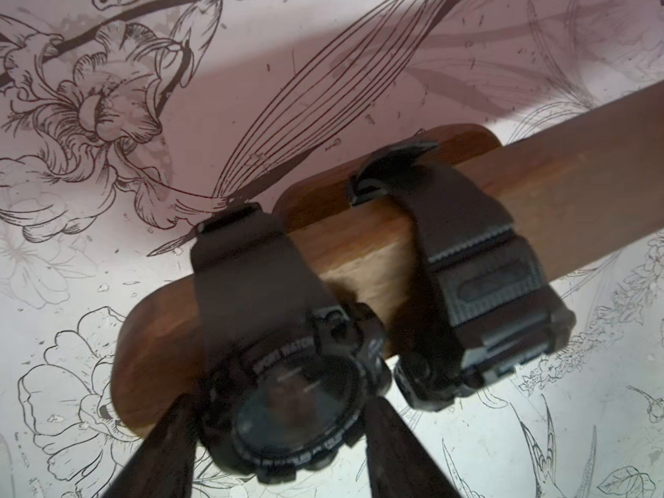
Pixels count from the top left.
The axial distance from the jaws to the wooden stand at pixel x=655, y=156 is two inches.
The dark strap at pixel x=258, y=287 sits three inches from the camera.
Distance from the claw tips to the black watch at pixel x=295, y=366 is estimated at one inch.
To line up with the wooden stand at pixel x=655, y=156, the gripper must shift right.
